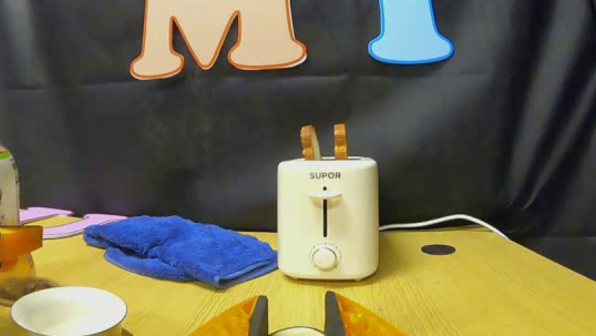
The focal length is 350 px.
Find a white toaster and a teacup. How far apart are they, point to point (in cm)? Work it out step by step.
White toaster: at (327, 189), depth: about 43.1 cm
Teacup: at (71, 316), depth: about 20.7 cm
Offset across the image: about 23.4 cm
Depth offset = 43.1 - 20.7 = 22.4 cm
Total distance = sqrt(offset across the image^2 + depth offset^2) = sqrt(23.4^2 + 22.4^2) = 32.4 cm
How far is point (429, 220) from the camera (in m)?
0.69
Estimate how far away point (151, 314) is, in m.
0.33
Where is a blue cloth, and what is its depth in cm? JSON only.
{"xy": [174, 250], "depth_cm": 47.2}
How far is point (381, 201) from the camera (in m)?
0.70
